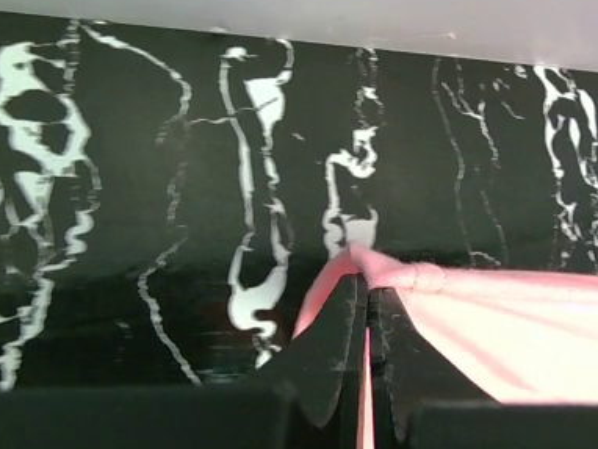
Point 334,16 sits 22.6 cm from the camera.
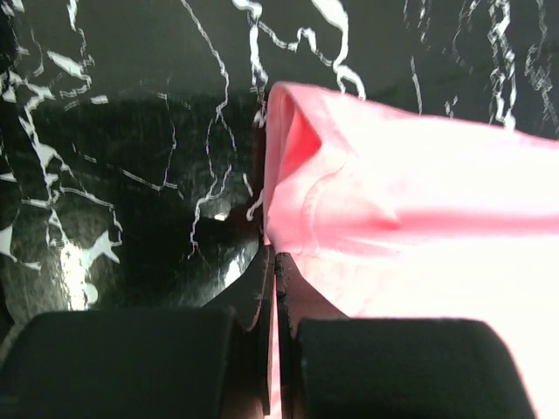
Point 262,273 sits 10.7 cm from the camera.
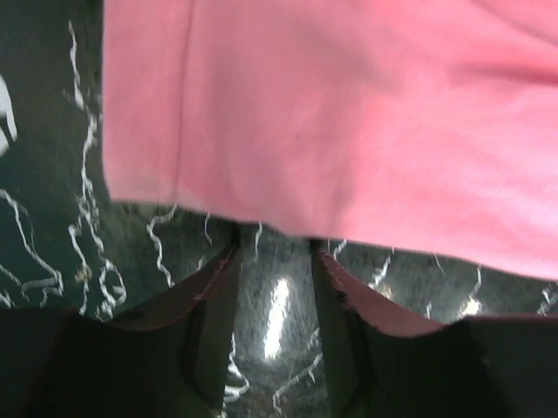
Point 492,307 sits 18.1 cm from the camera.
